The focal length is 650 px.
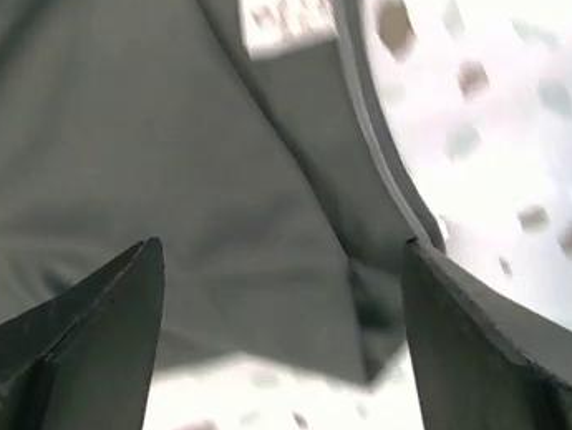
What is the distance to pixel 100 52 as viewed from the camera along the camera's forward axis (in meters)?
0.229

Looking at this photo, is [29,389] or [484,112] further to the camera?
[484,112]

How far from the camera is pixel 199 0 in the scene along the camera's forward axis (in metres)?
0.224

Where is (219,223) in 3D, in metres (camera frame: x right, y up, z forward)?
(-0.025, -0.003, 0.248)

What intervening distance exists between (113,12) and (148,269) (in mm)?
128

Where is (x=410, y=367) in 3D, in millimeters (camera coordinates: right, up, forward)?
(50, -61, 265)

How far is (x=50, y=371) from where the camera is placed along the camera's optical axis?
0.262 ft

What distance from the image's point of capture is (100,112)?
23.6 centimetres

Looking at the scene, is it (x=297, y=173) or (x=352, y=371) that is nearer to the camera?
(x=297, y=173)

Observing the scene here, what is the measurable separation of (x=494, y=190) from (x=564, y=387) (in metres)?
0.182

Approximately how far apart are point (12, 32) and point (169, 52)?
0.057 meters

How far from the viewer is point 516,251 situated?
24.9 centimetres

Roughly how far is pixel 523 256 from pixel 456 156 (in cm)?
4.8

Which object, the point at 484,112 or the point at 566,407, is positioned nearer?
the point at 566,407

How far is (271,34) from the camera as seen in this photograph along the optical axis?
0.742ft

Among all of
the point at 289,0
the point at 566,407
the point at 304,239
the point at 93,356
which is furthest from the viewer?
the point at 304,239

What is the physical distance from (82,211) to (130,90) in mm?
51

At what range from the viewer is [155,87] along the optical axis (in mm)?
233

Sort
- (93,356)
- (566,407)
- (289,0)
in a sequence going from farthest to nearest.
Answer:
(289,0)
(93,356)
(566,407)

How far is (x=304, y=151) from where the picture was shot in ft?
0.785

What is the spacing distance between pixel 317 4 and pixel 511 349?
165 millimetres

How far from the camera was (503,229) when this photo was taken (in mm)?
247

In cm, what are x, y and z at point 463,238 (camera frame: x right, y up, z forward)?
(6.7, -0.9, 24.8)
